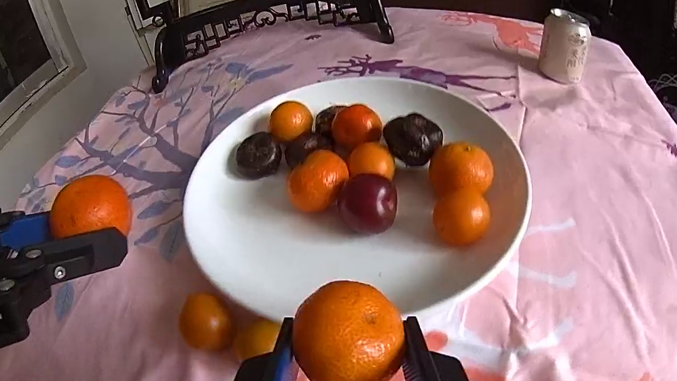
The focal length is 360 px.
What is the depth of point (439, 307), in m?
0.174
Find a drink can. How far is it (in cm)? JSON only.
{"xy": [566, 32], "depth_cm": 31.6}
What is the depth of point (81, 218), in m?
0.123
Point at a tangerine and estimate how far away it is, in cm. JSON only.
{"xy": [350, 339], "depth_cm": 9.9}
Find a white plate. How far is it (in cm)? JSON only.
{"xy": [266, 253], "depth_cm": 24.0}
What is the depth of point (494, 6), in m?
0.870
